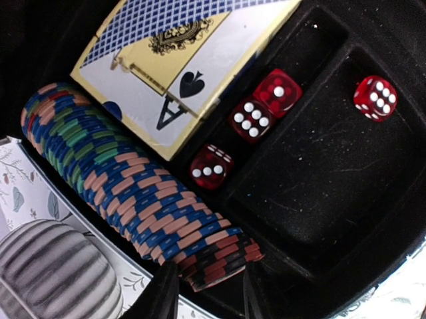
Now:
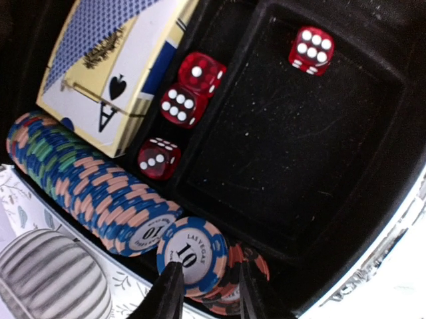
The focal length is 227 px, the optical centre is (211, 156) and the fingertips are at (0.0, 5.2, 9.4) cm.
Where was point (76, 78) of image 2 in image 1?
[136, 59]
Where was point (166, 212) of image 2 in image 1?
[221, 227]
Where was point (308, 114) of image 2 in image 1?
[355, 151]
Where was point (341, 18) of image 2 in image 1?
[400, 74]
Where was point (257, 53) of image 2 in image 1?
[326, 85]
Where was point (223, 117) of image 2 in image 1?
[282, 138]
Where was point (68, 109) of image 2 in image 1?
[118, 93]
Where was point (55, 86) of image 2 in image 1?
[103, 61]
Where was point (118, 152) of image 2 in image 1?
[174, 155]
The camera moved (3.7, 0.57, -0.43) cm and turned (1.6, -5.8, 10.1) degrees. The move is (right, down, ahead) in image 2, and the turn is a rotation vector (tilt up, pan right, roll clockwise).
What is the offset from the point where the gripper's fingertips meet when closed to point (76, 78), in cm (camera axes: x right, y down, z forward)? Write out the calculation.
In image 1: (136, 59)
Lens distortion: too large to triangulate
Estimated depth ≈ 9.3 cm
Right of the camera ≈ -6.5 cm
Down from the camera ≈ -3.8 cm
From the fingertips = (right, down, depth) − fingertips = (-6.5, -3.8, 9.3) − (0.0, 5.2, 9.4) = (-6.5, -9.0, -0.1) cm
If I closed now, would that point be between the fingertips? no
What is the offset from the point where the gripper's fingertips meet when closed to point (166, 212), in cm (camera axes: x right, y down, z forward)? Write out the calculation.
In image 1: (221, 227)
Lens distortion: small
Corrected for the turn = (221, 227) rotated by (-1.6, 5.8, -10.1) degrees = (257, 230)
Shift in x = 257 − 166 = 91 px
Pixels from centre = 257 − 211 = 46 px
Depth = (focal length × move right − pixels from centre × move ahead) ÷ shift = (227 × 3.7 − 46 × (-0.43)) ÷ 91 = (839.9 − (-19.78)) ÷ 91 = 859.68 ÷ 91 = 9.4 cm
Right of the camera = (x − centre x) × depth ÷ focal length = (166 − 211) × 9.4 ÷ 227 = -1.9 cm
Down from the camera = (y − centre y) × depth ÷ focal length = (212 − 156) × 9.4 ÷ 227 = 2.3 cm
From the fingertips = (right, down, depth) − fingertips = (-1.9, 2.3, 9.4) − (0.0, 5.2, 9.4) = (-1.9, -2.9, 0.0) cm
If I closed now, would that point be between the fingertips? no
